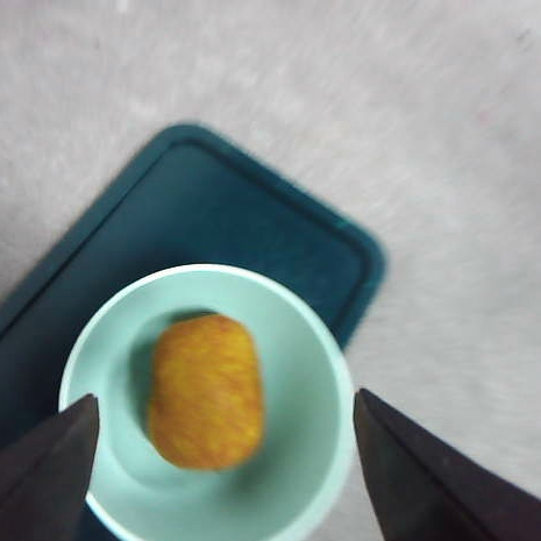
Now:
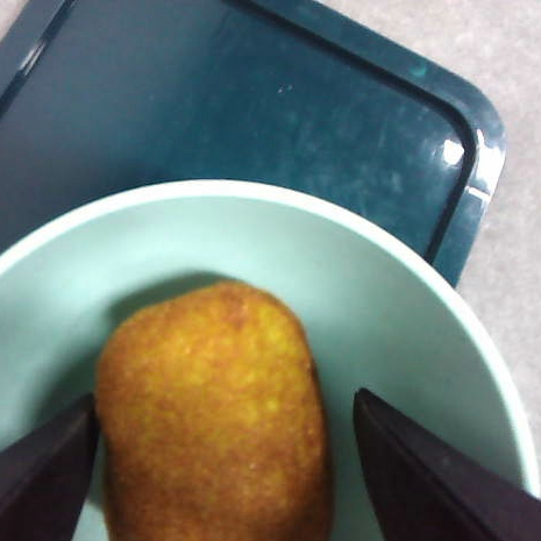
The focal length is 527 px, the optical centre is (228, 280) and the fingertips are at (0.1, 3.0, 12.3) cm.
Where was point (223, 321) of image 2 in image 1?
[217, 328]
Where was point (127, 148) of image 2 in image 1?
[177, 243]
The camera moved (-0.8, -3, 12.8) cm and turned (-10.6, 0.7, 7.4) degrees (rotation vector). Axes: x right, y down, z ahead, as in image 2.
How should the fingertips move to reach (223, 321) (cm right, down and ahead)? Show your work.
In image 1: (217, 328)
Lens distortion: small
With the camera's turn undone = (217, 328) rotated by (10.6, -0.7, -7.4) degrees = (211, 232)
Shift in y = 232 - 321 = -89 px
Pixels from centre = 232 - 280 = -48 px
Depth = (focal length * move down - pixels from centre * move ahead) / shift = (527 * (-3) - (-48) * 12.8) / (-89) = (-1581 - (-614.4)) / (-89) = -966.6 / (-89) = 10.9 cm
Right of the camera = (x - centre x) * depth / focal length = (223 - 228) * 10.9 / 527 = -0.1 cm
Down from the camera = (y - centre y) * depth / focal length = (321 - 280) * 10.9 / 527 = 0.8 cm
From the fingertips = (right, down, depth) - fingertips = (-0.1, 0.8, 10.9) - (0.1, 3.0, 12.3) = (-0.2, -2.2, -1.4) cm
Between the fingers? no
